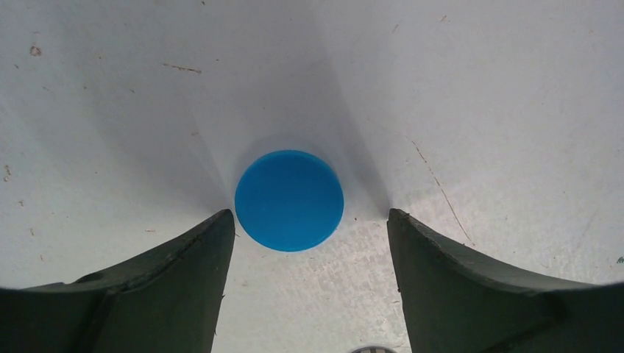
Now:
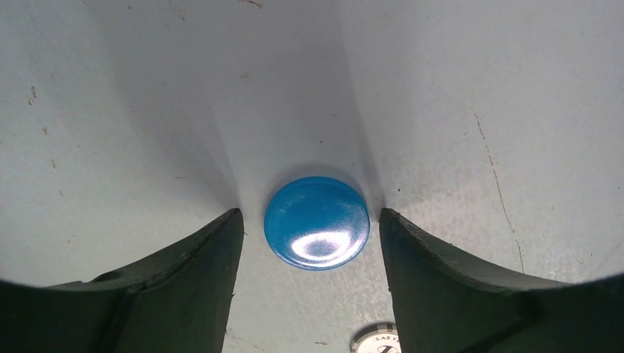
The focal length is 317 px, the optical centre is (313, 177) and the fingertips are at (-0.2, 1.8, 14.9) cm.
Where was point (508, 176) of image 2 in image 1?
[457, 194]
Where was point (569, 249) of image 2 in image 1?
[532, 255]
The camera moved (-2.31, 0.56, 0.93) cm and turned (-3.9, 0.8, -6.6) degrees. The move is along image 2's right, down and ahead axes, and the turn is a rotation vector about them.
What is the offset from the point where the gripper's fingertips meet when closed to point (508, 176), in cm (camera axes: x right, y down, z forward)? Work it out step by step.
In image 1: (457, 194)
Lens distortion: small
Corrected for the turn = (457, 194) rotated by (3.9, -0.8, 6.6) degrees = (450, 188)
Shift in x = 450 - 508 = -58 px
Pixels from centre = 450 - 313 = 137 px
Depth = (focal length * move right - pixels from centre * move ahead) / shift = (317 * (-2.31) - 137 * 0.93) / (-58) = (-732.27 - 127.41) / (-58) = -859.68 / (-58) = 14.8 cm
Right of the camera = (x - centre x) * depth / focal length = (508 - 313) * 14.8 / 317 = 9.1 cm
Down from the camera = (y - centre y) * depth / focal length = (176 - 177) * 14.8 / 317 = 0.0 cm
Offset = (right, down, depth) - fingertips = (9.1, 0.0, 14.8) - (-0.2, 1.8, 14.9) = (9.3, -1.8, -0.1) cm
Between the fingers? no
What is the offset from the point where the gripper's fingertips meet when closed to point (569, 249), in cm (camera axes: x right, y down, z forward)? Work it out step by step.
In image 1: (532, 255)
Lens distortion: small
Corrected for the turn = (532, 255) rotated by (3.9, -0.8, 6.6) degrees = (513, 256)
Shift in x = 513 - 569 = -56 px
Pixels from centre = 513 - 313 = 200 px
Depth = (focal length * move right - pixels from centre * move ahead) / shift = (317 * (-2.31) - 200 * 0.93) / (-56) = (-732.27 - 186) / (-56) = -918.27 / (-56) = 16.4 cm
Right of the camera ~ 13.4 cm
Down from the camera ~ 3.8 cm
Offset = (right, down, depth) - fingertips = (13.4, 3.8, 16.4) - (-0.2, 1.8, 14.9) = (13.6, 2.0, 1.5) cm
Between the fingers? no
